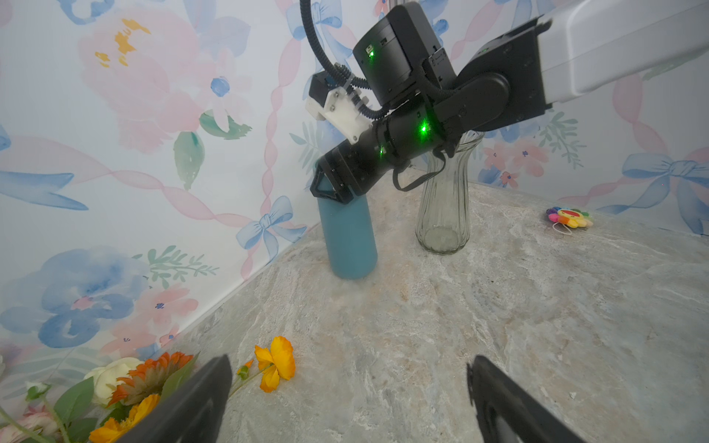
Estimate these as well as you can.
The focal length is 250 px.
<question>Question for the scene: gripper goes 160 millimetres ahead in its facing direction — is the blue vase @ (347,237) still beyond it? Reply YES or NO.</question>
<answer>YES</answer>
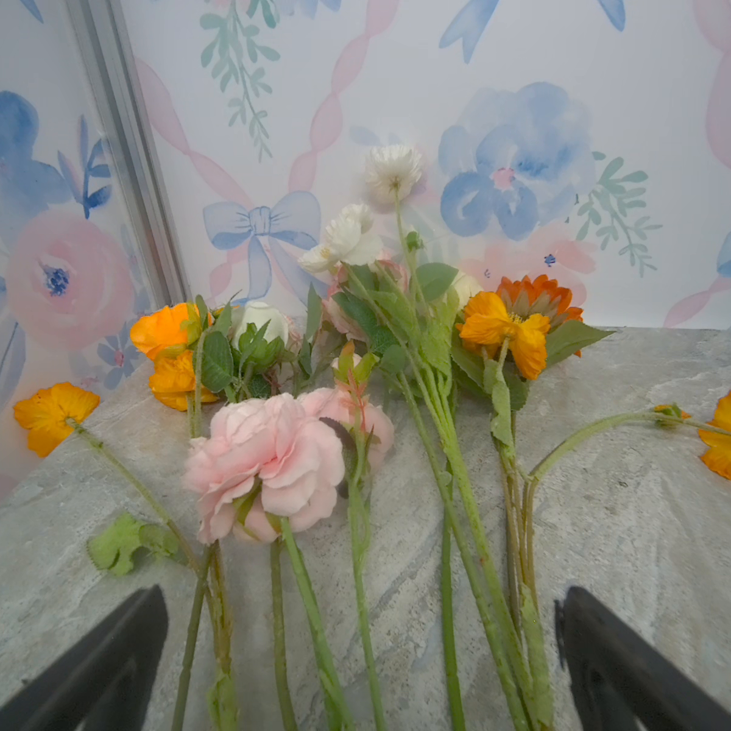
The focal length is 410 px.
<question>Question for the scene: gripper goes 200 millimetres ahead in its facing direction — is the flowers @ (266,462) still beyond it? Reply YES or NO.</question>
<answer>NO</answer>
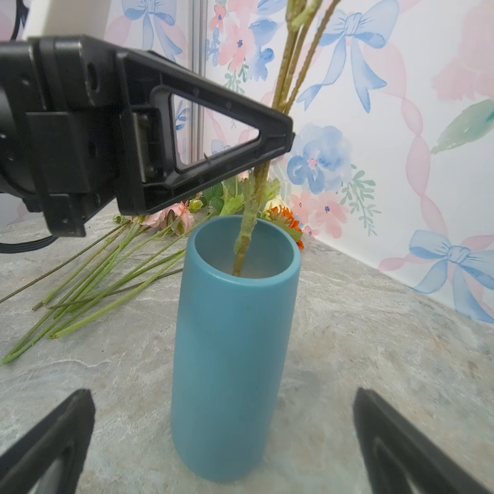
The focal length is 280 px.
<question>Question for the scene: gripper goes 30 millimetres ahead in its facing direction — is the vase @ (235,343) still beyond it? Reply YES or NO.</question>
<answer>YES</answer>
